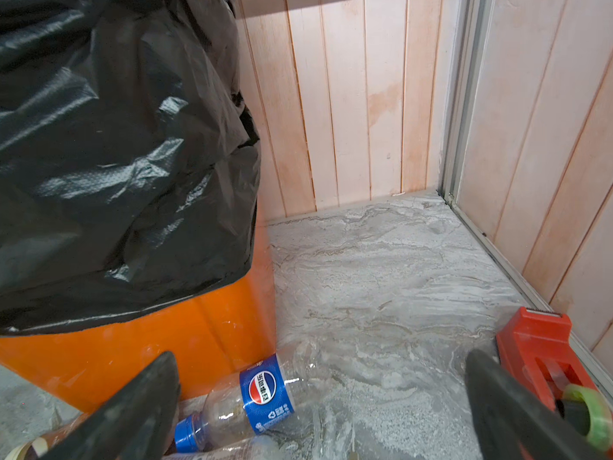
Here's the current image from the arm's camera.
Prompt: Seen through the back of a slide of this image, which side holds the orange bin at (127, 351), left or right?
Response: Right.

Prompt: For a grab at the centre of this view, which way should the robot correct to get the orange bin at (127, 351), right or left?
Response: Left.

